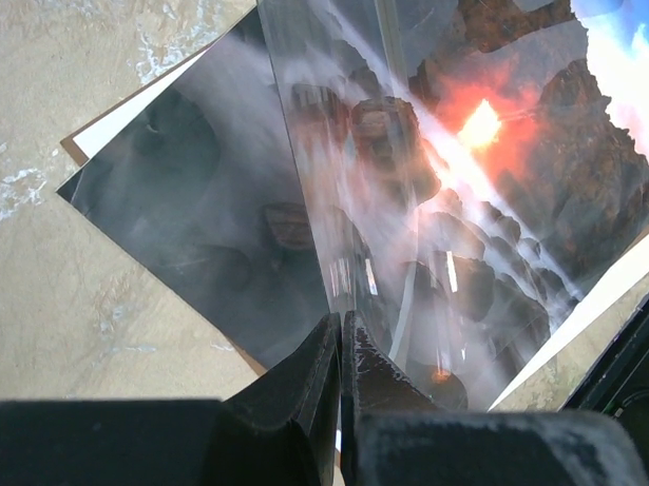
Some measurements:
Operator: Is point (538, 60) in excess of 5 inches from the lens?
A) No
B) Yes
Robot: B)
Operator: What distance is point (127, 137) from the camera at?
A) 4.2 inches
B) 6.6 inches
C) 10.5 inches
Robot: C)
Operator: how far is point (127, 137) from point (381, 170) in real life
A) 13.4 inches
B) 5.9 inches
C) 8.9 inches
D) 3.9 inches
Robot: B)
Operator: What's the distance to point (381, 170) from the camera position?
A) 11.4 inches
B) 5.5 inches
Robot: A)
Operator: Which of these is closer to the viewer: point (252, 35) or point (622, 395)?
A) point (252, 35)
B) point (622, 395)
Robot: A)
